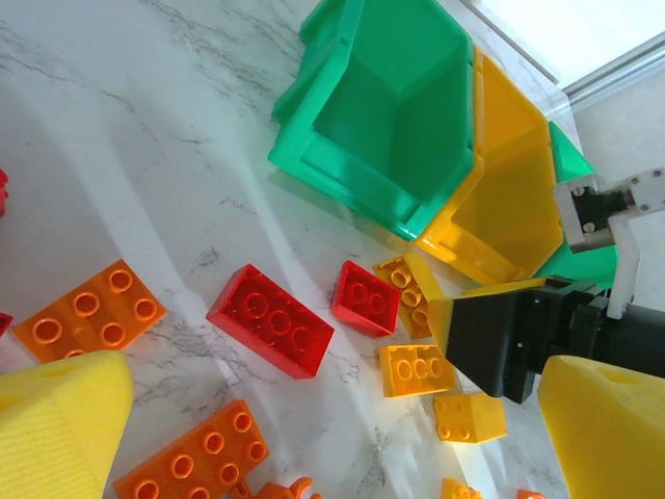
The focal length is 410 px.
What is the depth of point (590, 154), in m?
0.734
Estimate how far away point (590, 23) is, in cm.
62.8
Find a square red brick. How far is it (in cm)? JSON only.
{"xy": [366, 298], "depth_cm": 25.5}
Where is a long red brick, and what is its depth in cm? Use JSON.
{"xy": [270, 320], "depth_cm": 21.2}
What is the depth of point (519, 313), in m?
0.212
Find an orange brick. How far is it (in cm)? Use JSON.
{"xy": [88, 312], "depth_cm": 16.1}
